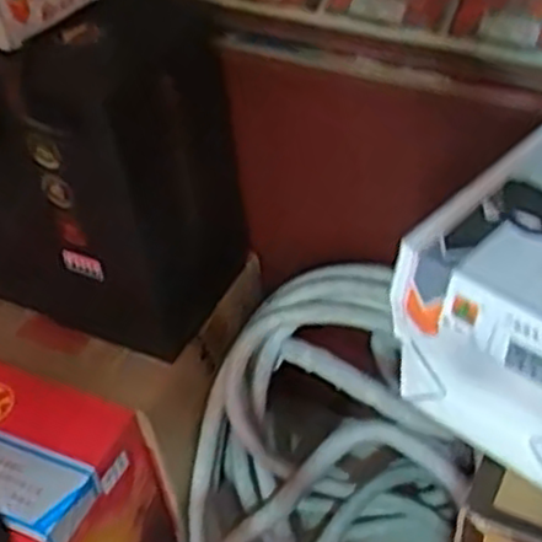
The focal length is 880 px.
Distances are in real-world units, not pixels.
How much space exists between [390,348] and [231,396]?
0.627 feet

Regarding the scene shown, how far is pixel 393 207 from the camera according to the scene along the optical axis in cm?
93.8

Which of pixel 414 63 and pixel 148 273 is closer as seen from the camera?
pixel 414 63

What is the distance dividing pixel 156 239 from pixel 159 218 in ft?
0.071

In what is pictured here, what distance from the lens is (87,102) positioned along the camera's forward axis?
767 millimetres

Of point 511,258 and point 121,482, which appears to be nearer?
point 511,258

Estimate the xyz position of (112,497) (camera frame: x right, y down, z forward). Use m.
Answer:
(-0.181, 0.258, 1.012)

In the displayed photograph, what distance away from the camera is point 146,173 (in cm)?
86.2

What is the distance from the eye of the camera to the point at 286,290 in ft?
3.248

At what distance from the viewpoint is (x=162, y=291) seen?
36.28 inches

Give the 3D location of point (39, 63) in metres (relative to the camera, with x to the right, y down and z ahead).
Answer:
(-0.207, -0.186, 0.792)

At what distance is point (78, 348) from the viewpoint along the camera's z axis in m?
1.054

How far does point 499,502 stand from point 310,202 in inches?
22.89

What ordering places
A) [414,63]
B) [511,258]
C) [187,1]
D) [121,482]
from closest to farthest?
[511,258]
[414,63]
[187,1]
[121,482]

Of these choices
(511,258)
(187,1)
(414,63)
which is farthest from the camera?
(187,1)

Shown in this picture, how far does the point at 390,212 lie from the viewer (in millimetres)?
948

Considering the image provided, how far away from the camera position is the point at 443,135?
0.833 m

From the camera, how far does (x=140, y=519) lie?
42.07 inches

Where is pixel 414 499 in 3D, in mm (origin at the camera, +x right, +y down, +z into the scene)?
(183, 290, 1112)

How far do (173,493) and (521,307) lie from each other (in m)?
0.773

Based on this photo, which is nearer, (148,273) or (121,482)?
(148,273)

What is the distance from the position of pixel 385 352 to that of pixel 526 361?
62.4 cm

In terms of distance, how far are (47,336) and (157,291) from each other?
22.0cm
